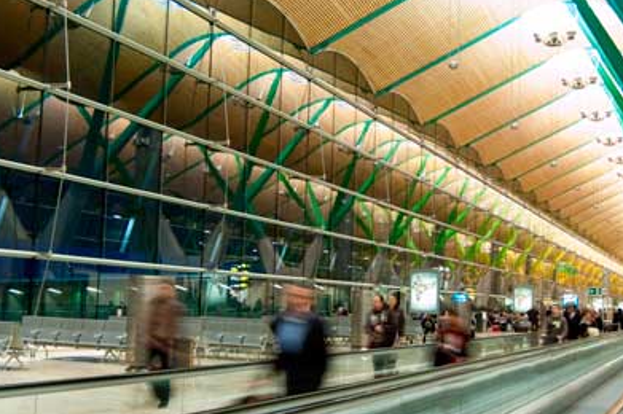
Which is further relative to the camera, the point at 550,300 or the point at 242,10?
the point at 550,300

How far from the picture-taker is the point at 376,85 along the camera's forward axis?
112ft

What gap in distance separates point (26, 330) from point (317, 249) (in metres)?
12.1

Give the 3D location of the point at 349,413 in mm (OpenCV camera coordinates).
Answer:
(336, 1815, 8116)

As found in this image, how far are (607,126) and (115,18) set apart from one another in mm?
44988

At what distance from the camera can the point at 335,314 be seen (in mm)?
30280

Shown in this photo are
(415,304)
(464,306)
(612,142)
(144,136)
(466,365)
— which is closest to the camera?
(466,365)

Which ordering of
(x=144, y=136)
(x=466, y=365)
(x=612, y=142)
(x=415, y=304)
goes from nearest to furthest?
(x=466, y=365)
(x=144, y=136)
(x=415, y=304)
(x=612, y=142)

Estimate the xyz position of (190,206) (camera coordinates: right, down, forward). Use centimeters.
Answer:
(-294, -2, 2239)

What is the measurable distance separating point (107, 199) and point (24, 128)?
2665mm

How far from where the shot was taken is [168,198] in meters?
21.6

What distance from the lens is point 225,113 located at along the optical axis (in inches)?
962

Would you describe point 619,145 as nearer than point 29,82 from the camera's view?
No

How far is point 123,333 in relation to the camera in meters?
20.8

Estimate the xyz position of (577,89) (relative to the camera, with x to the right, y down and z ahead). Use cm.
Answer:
(1371, -603, 4766)

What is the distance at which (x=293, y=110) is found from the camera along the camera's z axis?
92.8 feet

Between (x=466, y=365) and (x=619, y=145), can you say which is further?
(x=619, y=145)

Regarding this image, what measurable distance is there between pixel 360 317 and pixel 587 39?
56.0 ft

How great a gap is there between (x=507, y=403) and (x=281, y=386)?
7150mm

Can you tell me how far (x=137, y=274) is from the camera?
20615 mm

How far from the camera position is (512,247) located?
5435 centimetres

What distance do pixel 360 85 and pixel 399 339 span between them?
36.8 feet

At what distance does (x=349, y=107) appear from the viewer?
1270 inches
